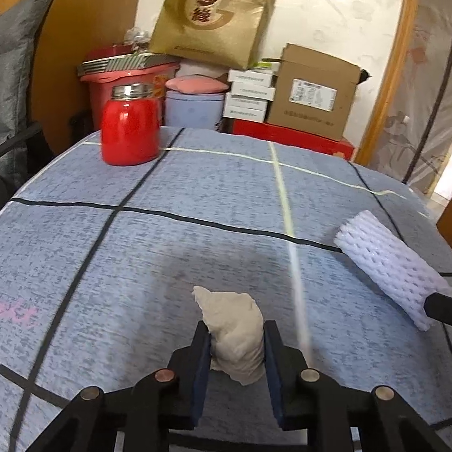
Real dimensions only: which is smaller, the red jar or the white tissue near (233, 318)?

the white tissue

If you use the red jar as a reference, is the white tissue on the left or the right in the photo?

right

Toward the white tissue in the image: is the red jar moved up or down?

down

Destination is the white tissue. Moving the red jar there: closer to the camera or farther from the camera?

closer

